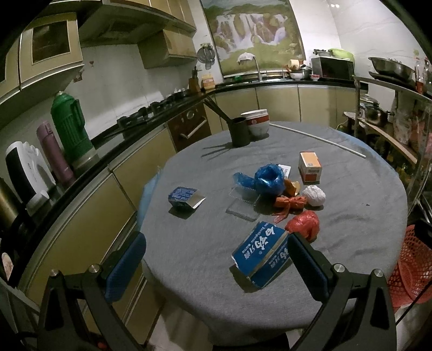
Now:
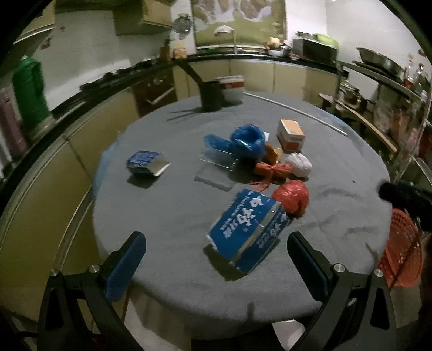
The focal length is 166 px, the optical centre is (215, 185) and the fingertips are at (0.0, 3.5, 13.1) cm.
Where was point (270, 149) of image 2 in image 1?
[289, 184]
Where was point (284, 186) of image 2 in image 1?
[296, 217]
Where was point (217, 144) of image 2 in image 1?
[244, 181]
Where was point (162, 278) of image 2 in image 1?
[194, 290]
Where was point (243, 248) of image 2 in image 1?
[257, 266]
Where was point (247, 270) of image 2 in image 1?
[261, 284]
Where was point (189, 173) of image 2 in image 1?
[222, 207]
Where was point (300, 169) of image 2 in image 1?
[315, 200]
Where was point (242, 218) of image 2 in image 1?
[259, 243]
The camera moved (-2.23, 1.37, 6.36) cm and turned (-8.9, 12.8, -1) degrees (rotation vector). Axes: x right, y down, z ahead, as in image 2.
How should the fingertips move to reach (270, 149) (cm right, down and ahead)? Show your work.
Match in image 1: (289, 184)
Lens distortion: too large to triangulate
Estimated depth: about 31.3 cm
Right of the camera: about 11.0 cm
Down from the camera: about -7.0 cm
From the fingertips = (right, down, depth) - fingertips = (11.0, -7.0, 31.3) - (0.0, 3.5, 13.1) = (11.0, -10.5, 18.2) cm
Between the fingers? no
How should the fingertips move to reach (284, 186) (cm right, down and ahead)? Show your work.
Match in image 1: (296, 217)
Lens distortion: too large to triangulate
Estimated depth: about 22.9 cm
Right of the camera: about 10.0 cm
Down from the camera: about 0.3 cm
From the fingertips = (right, down, depth) - fingertips = (10.0, 0.3, 22.9) - (0.0, 3.5, 13.1) = (10.0, -3.2, 9.8) cm
Between the fingers? no
